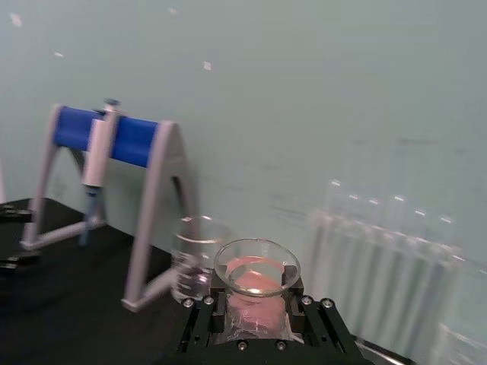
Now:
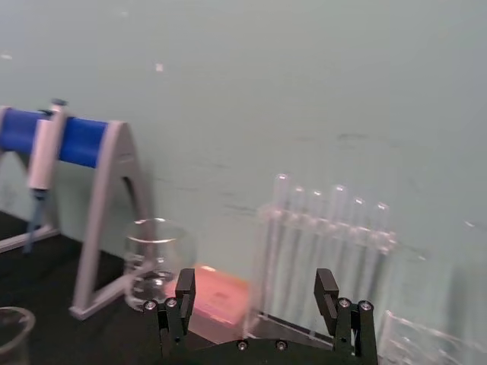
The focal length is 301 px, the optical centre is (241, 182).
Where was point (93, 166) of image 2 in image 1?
[145, 165]
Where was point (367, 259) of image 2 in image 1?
[424, 272]
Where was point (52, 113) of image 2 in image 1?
[106, 113]
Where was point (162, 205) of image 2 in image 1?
[209, 204]
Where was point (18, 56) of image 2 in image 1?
[72, 55]
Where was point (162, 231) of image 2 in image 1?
[208, 230]
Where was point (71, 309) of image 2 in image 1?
[124, 301]
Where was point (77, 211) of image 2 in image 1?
[123, 204]
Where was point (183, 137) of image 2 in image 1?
[230, 137]
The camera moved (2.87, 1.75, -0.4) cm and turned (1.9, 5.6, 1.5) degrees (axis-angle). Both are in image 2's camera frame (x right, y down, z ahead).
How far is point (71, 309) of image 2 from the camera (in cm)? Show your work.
In image 1: (124, 301)
Lens distortion: small
Corrected for the turn = (124, 301) rotated by (-1.9, -5.6, -1.5) degrees = (90, 322)
Parallax in x = 90 - 71 = 19 px
Pixels from centre = 90 - 241 = -151 px
Depth = (focal length · move right - pixels from centre · move ahead) / parallax = (301 · 2.87 - (-151) · (-0.4)) / 19 = (863.87 - 60.4) / 19 = 803.47 / 19 = 42.3 cm
